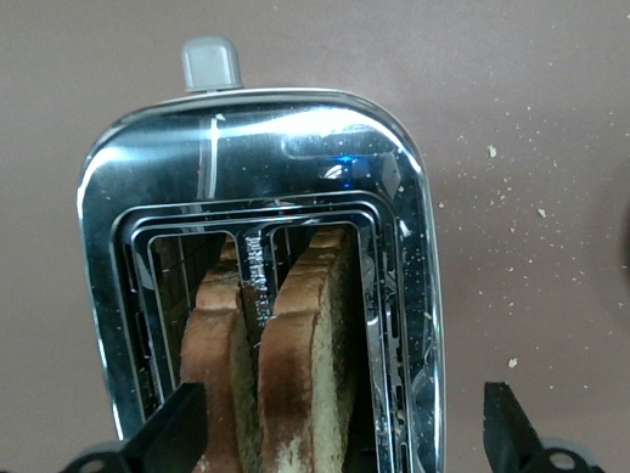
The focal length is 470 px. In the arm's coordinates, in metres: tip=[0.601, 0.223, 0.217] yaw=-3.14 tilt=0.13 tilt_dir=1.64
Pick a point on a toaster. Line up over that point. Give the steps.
Toaster: at (252, 167)
Spot straight below the gripper: (353, 314)
Offset right in the image ≈ -0.038 m
Offset up in the image ≈ 0.074 m
Image right, in the arm's axes = (cos(yaw), sin(yaw)) = (cos(-3.14), sin(-3.14)) = (-1.000, -0.002)
Image up, in the arm's axes = (-sin(yaw), cos(yaw)) = (0.002, -1.000)
Move = offset right × image right + offset up × image up = -0.038 × (-1.000, -0.002) + 0.074 × (0.002, -1.000) = (0.038, -0.074) m
Goal = tip + move = (0.601, 0.223) + (0.038, -0.074) = (0.639, 0.149) m
Length of the move = √(0.038² + (-0.074)²) = 0.083 m
Lined up already (within 0.02 m)? 0.083 ≥ 0.02, so no
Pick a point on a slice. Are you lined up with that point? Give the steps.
Slice: at (311, 339)
Spot straight below the gripper: (353, 314)
Offset right in the image ≈ -0.013 m
Offset up in the image ≈ 0.013 m, ignoring height (the point only appears below the landing spot because of the viewpoint)
Image right, in the arm's axes = (cos(yaw), sin(yaw)) = (cos(-3.14), sin(-3.14)) = (-1.000, -0.002)
Image up, in the arm's axes = (-sin(yaw), cos(yaw)) = (0.002, -1.000)
Move = offset right × image right + offset up × image up = -0.013 × (-1.000, -0.002) + 0.013 × (0.002, -1.000) = (0.013, -0.013) m
Goal = tip + move = (0.601, 0.223) + (0.013, -0.013) = (0.614, 0.210) m
Length of the move = √(0.013² + (-0.013)²) = 0.018 m
Lined up (within 0.02 m)? 0.018 < 0.02, so yes
